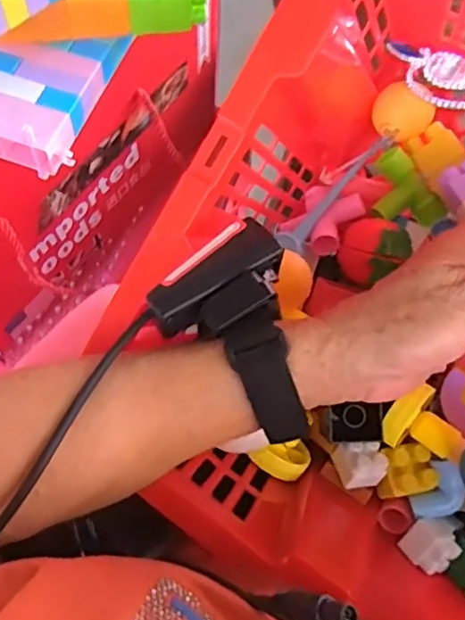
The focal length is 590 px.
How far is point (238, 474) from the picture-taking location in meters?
0.359

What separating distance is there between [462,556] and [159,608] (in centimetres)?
23.1

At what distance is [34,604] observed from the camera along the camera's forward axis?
0.209 metres

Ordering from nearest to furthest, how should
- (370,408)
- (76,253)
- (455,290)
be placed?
(455,290) → (370,408) → (76,253)

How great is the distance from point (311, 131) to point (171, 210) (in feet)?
0.512

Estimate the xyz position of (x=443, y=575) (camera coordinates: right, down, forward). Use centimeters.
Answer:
(12.4, 15.9, 37.8)

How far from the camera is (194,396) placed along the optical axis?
0.898 feet

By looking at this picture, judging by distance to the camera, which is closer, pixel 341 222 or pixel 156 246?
pixel 156 246

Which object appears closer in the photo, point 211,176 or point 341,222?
point 211,176

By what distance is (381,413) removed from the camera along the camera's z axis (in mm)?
363

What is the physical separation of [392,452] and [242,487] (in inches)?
3.76

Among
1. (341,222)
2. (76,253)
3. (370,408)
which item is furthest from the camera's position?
(76,253)

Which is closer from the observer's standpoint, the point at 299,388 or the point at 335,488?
the point at 299,388

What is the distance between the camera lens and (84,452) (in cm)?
26.2

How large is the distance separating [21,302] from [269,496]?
274mm

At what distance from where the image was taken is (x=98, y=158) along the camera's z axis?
1.506 ft

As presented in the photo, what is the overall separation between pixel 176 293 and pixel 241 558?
13.7cm

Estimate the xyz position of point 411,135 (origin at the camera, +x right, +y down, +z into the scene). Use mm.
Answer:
(116, -115, 396)

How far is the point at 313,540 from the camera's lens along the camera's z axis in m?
0.330

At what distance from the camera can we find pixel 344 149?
0.429 m

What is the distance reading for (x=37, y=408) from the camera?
0.876ft

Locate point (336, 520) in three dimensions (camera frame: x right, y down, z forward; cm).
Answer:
(6.0, 12.4, 36.3)

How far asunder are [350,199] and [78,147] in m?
0.203
